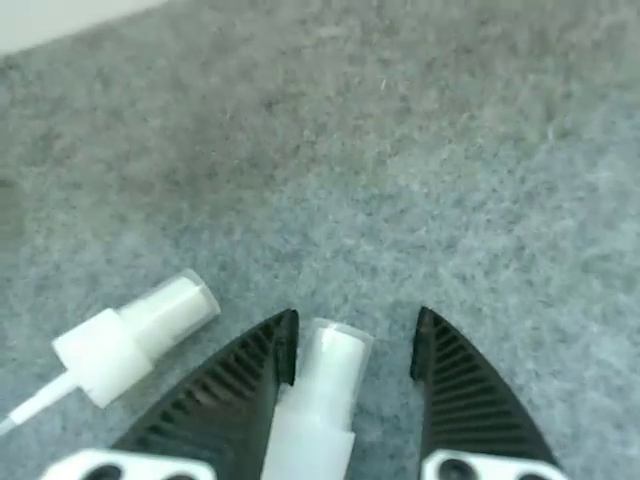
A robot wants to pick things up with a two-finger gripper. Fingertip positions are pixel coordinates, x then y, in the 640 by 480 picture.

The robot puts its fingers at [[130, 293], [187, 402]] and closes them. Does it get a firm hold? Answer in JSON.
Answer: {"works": true}

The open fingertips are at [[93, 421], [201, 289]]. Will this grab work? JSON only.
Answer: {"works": false, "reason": "too_narrow"}

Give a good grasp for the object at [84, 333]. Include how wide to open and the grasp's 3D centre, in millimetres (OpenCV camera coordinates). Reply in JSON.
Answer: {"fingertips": [[115, 306], [182, 410]], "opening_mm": 43, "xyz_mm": [-56, 35, 138]}

